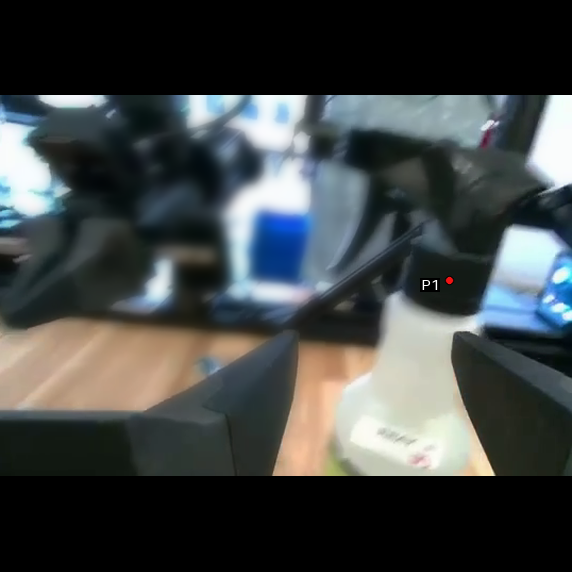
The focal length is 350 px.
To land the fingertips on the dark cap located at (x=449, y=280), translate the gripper 4.0 cm to the right, 0.7 cm up and 4.9 cm forward.
